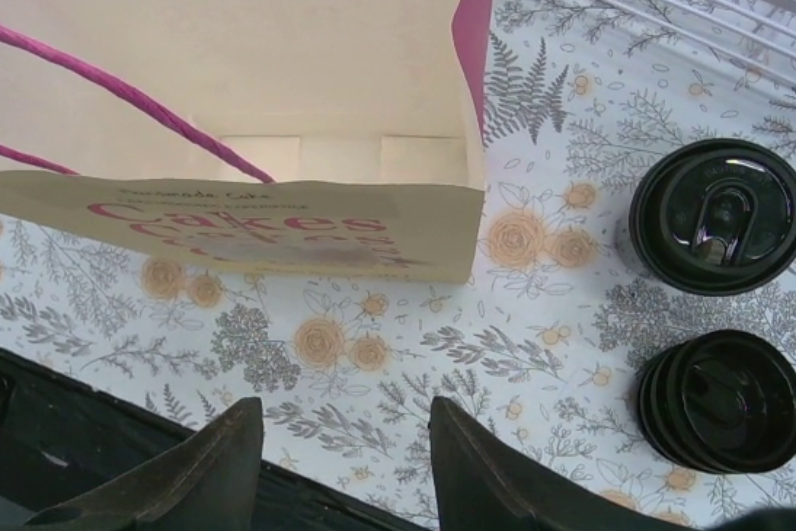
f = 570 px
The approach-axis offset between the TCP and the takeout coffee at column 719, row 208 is 17 cm.
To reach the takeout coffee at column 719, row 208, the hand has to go right.
